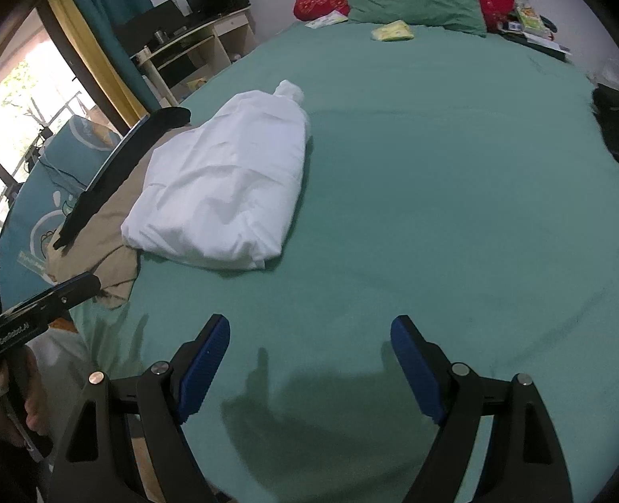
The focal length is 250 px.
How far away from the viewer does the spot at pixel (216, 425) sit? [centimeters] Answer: About 14.8 cm.
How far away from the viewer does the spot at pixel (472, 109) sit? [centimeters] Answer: About 24.8 cm.
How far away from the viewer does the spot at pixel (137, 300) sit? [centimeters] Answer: About 23.7 cm.
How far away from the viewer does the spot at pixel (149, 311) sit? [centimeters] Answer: About 22.4 cm.
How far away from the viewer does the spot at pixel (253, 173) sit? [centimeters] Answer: About 19.8 cm.
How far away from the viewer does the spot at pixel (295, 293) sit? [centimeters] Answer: About 18.9 cm.
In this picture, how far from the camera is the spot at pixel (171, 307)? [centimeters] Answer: About 21.7 cm.
